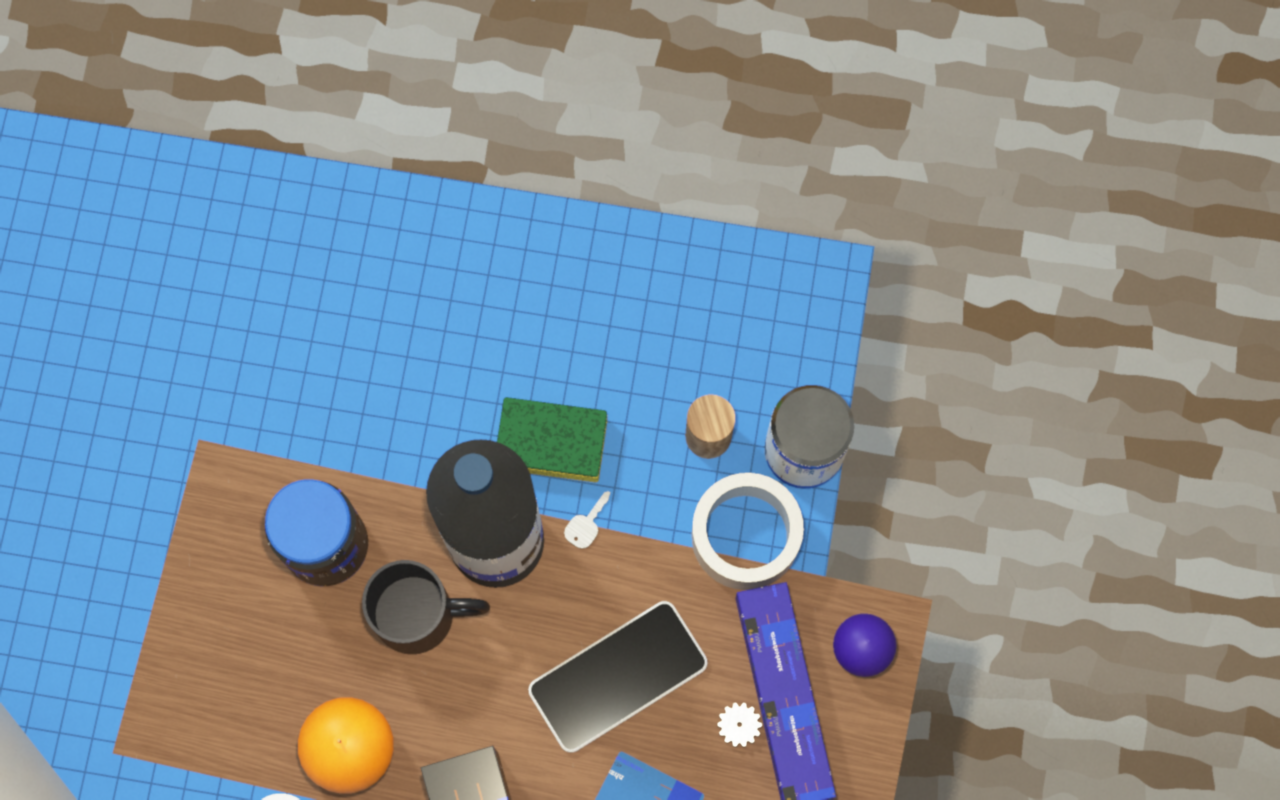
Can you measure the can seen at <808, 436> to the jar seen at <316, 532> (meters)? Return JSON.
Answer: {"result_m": 0.44}
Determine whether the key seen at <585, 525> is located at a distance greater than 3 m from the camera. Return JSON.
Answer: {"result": false}
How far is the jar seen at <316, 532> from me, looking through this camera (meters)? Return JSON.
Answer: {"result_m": 1.96}
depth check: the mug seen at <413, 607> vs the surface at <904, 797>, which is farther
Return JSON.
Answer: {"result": "surface at <904, 797>"}
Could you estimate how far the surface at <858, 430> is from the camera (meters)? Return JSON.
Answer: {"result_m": 3.06}
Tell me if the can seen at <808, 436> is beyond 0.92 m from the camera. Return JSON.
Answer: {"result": true}
